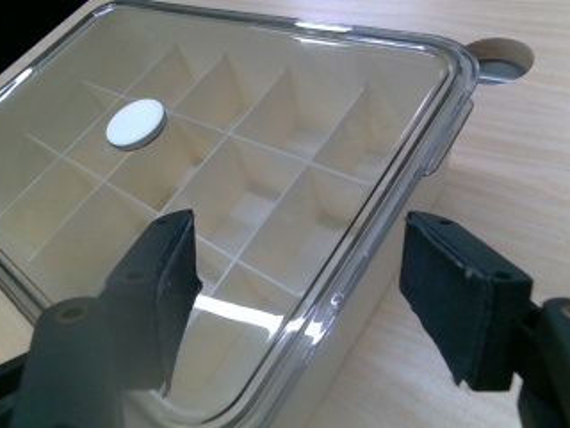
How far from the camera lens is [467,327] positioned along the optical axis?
7.6 cm

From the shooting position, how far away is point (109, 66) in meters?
0.311

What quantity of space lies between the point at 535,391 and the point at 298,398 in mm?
99

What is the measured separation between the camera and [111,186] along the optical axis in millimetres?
230

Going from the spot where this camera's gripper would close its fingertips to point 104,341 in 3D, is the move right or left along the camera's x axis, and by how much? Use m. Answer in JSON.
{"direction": "left", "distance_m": 0.030}

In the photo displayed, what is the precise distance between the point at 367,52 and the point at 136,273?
0.591 feet

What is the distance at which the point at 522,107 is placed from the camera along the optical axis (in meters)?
0.248

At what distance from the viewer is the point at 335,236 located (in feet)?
0.747

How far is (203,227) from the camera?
241 mm

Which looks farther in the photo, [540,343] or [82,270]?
[82,270]

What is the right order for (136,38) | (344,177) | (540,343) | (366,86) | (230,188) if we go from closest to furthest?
(540,343)
(344,177)
(366,86)
(230,188)
(136,38)

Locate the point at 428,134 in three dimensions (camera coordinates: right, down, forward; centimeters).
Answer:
(5.5, -3.1, 15.3)

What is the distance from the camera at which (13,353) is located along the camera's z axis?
241mm

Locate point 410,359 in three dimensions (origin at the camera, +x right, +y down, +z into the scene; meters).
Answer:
(0.059, 0.069, 0.186)

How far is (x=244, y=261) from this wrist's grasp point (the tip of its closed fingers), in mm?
81

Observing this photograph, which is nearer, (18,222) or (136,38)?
(18,222)

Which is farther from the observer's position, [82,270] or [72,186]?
[72,186]

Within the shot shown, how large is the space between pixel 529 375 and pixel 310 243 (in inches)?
6.46

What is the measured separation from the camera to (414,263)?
0.095m

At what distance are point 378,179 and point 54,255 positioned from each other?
0.193 m

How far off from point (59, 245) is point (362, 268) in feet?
0.606

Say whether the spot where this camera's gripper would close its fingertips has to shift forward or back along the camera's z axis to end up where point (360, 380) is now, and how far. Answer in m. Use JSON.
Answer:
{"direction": "forward", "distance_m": 0.073}

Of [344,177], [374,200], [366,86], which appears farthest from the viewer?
[366,86]

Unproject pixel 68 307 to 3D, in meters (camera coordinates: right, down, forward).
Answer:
(-0.037, 0.016, 0.065)

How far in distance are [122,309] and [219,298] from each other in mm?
117

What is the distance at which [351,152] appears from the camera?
0.785 feet

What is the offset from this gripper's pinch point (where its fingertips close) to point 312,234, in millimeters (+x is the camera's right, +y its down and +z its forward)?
(13, 6, 120)
